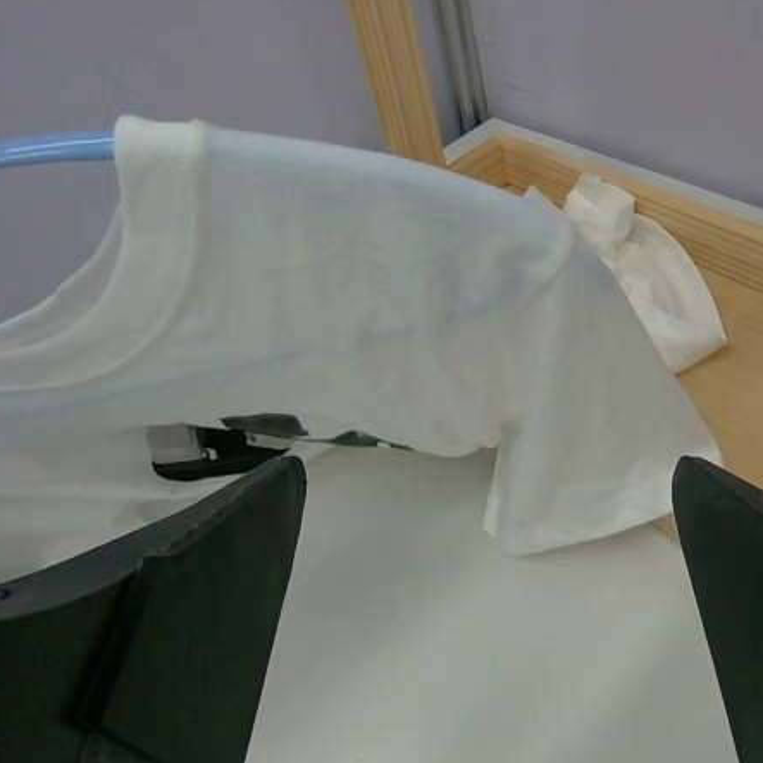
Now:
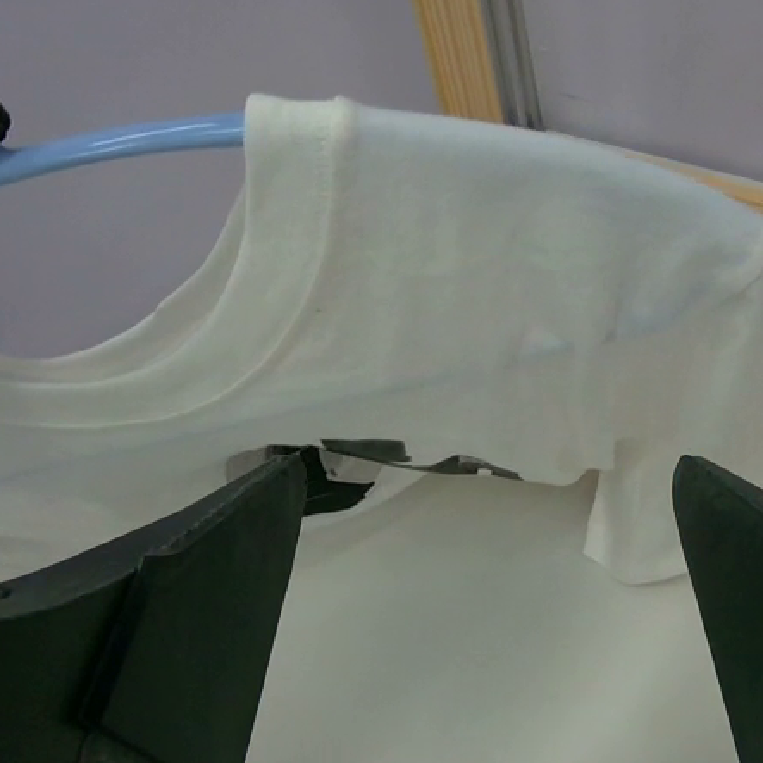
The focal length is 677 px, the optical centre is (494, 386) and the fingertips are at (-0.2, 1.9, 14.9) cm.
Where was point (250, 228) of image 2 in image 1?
[129, 226]
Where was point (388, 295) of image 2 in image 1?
[253, 281]
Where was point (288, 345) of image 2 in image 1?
[174, 321]
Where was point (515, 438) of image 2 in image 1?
[387, 406]
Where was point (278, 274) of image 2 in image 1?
[157, 266]
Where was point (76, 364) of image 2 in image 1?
out of view
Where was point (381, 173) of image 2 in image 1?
[234, 184]
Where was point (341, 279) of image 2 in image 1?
[214, 274]
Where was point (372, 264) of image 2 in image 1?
[236, 256]
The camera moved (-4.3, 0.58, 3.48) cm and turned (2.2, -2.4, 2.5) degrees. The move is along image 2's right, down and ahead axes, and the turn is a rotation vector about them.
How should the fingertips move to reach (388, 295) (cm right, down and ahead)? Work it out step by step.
Same point in image 1: (253, 281)
Lens distortion: small
Corrected for the turn = (253, 281) rotated by (-2.2, 2.4, -2.5) degrees = (282, 319)
Parallax in x = 282 - 388 = -106 px
Pixels from centre = 282 - 494 = -212 px
Depth = (focal length × move right - pixels from centre × move ahead) / parallax = (677 × (-4.3) - (-212) × 3.48) / (-106) = (-2911.1 - (-737.76)) / (-106) = -2173.34 / (-106) = 20.5 cm
Right of the camera = (x - centre x) × depth / focal length = (388 - 494) × 20.5 / 677 = -3.2 cm
Down from the camera = (y - centre y) × depth / focal length = (295 - 386) × 20.5 / 677 = -2.8 cm
Offset = (right, down, depth) - fingertips = (-3.2, -2.8, 20.5) - (-0.2, 1.9, 14.9) = (-3.0, -4.7, 5.6) cm
Would closing now pinch that exact spot? no
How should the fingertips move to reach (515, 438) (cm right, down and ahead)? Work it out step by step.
Same point in image 1: (387, 406)
Lens distortion: small
Corrected for the turn = (387, 406) rotated by (-2.2, 2.4, -2.5) degrees = (417, 436)
Parallax in x = 417 - 515 = -98 px
Pixels from centre = 417 - 494 = -77 px
Depth = (focal length × move right - pixels from centre × move ahead) / parallax = (677 × (-4.3) - (-77) × 3.48) / (-98) = (-2911.1 - (-267.96)) / (-98) = -2643.14 / (-98) = 27.0 cm
Right of the camera = (x - centre x) × depth / focal length = (515 - 494) × 27.0 / 677 = 0.8 cm
Down from the camera = (y - centre y) × depth / focal length = (438 - 386) × 27.0 / 677 = 2.1 cm
Offset = (right, down, depth) - fingertips = (0.8, 2.1, 27.0) - (-0.2, 1.9, 14.9) = (1.0, 0.2, 12.1) cm
Would closing now pinch that exact spot? no
